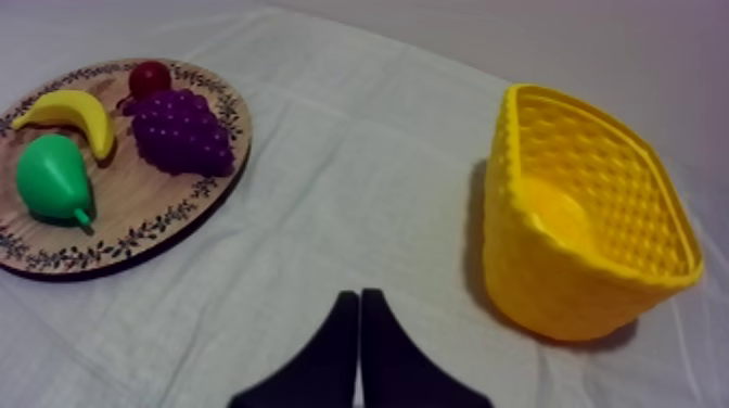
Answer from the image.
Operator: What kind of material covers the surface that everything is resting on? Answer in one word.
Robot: Cloth
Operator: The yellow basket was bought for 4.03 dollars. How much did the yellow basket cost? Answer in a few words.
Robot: 4.03 dollars
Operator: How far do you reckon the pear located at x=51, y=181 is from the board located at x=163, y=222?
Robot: 95 mm
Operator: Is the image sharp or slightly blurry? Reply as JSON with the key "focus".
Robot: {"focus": "slightly blurry"}
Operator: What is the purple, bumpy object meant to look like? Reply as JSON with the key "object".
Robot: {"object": "bunch of grapes"}
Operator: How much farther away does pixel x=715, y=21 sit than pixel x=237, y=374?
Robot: 187 mm
